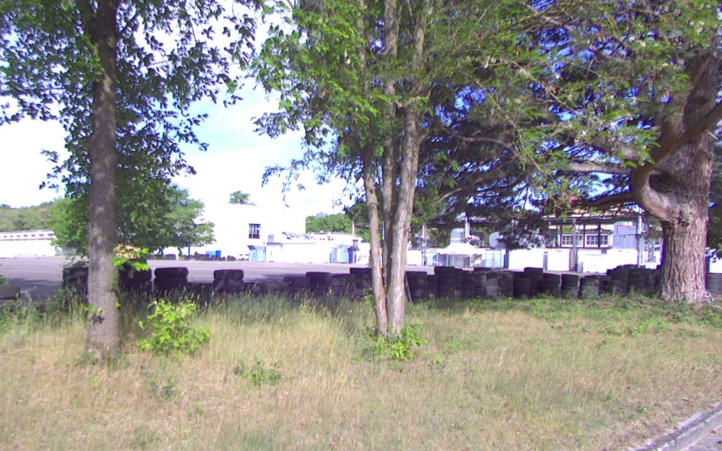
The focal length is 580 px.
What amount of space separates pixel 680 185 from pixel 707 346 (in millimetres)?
7810

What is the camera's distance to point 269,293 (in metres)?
10.3

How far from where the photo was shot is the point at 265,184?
7.90m

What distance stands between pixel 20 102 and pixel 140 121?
70.4 inches

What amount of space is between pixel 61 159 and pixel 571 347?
6502 millimetres

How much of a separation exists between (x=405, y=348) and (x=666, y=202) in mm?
11053

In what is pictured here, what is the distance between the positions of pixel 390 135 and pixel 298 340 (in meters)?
2.83

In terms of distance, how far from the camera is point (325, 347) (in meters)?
6.94

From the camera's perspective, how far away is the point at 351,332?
25.8 feet

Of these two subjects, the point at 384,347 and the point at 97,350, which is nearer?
the point at 97,350

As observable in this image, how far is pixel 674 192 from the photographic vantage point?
15685 millimetres

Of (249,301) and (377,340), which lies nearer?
(377,340)

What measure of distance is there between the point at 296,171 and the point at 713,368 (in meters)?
5.61

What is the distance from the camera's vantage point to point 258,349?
679cm

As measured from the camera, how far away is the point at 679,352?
7703 mm

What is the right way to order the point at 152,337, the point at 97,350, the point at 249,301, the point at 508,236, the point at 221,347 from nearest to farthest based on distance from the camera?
the point at 97,350, the point at 152,337, the point at 221,347, the point at 249,301, the point at 508,236

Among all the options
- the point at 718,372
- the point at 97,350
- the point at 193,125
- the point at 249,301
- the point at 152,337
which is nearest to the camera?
the point at 97,350

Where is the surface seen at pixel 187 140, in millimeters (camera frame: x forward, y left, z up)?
(7063, 2153, 1015)

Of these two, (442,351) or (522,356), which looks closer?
(522,356)

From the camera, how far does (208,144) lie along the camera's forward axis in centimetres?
719

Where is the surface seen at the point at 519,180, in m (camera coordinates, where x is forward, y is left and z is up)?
(17.28, -4.37, 1.18)

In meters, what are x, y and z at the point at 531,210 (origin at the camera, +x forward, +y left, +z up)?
(21.07, -5.73, 0.46)

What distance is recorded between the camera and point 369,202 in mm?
7575
